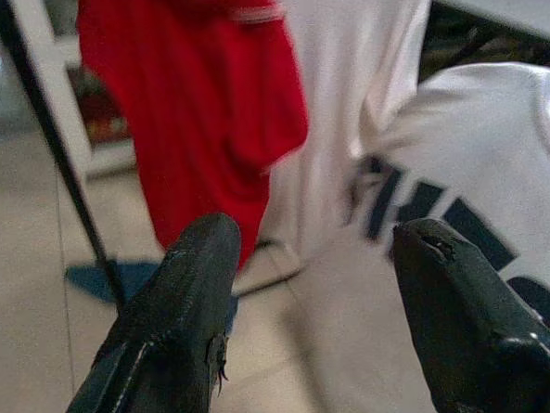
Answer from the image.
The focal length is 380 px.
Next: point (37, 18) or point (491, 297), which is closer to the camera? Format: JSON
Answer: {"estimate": "point (491, 297)"}
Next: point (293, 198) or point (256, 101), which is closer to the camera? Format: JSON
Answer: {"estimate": "point (256, 101)"}
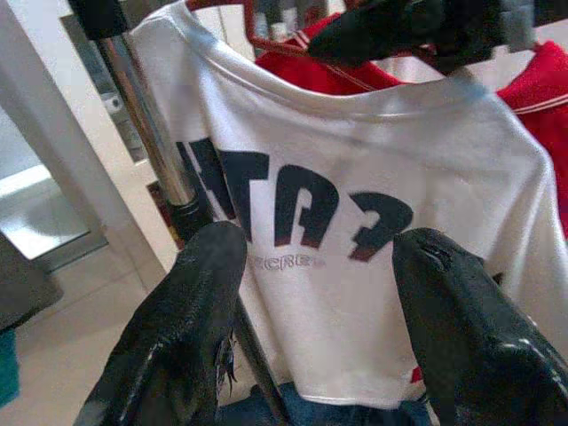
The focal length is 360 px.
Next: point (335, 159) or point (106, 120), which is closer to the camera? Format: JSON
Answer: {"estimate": "point (335, 159)"}
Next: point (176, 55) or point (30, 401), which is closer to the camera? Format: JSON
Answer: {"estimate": "point (176, 55)"}
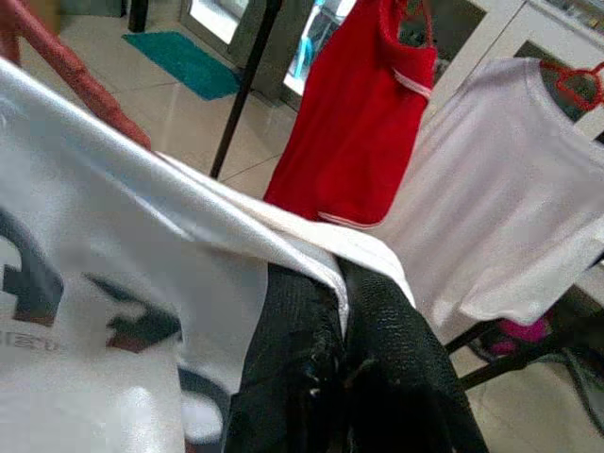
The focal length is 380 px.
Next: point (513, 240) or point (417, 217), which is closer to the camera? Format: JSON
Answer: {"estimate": "point (513, 240)"}
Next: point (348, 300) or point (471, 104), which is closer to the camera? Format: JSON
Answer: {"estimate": "point (348, 300)"}
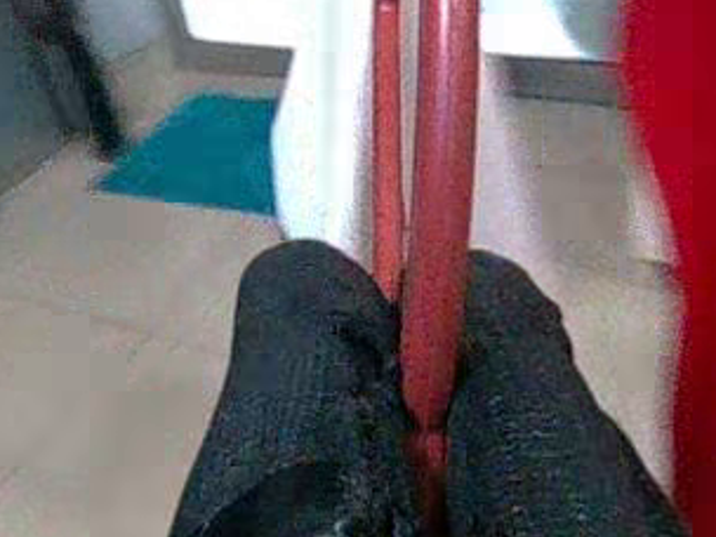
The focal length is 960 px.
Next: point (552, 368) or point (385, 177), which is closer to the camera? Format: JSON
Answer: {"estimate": "point (552, 368)"}
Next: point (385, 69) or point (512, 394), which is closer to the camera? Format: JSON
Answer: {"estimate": "point (512, 394)"}
